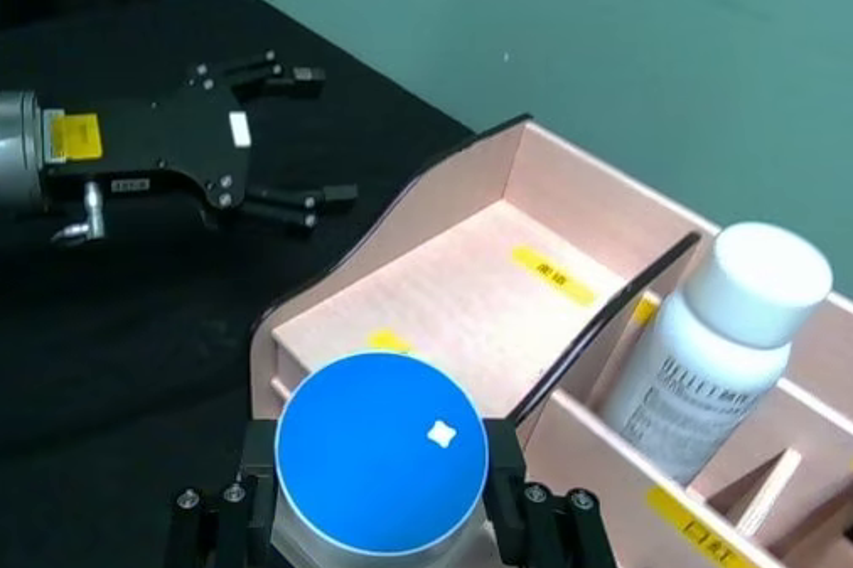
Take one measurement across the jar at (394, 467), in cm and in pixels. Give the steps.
Real size ≈ 4.7 cm
Endpoints: (275, 467), (488, 467)
Size in pixels = 488 - 275 = 213 px
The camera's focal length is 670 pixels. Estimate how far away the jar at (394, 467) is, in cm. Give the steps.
Depth = focal length * real size / size in pixels = 670 * 4.7 / 213 = 14.8 cm
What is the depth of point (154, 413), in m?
0.363
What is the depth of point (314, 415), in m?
0.151
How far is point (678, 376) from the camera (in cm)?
22.8
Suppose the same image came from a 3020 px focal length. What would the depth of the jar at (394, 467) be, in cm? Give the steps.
Depth = focal length * real size / size in pixels = 3020 * 4.7 / 213 = 66.6 cm
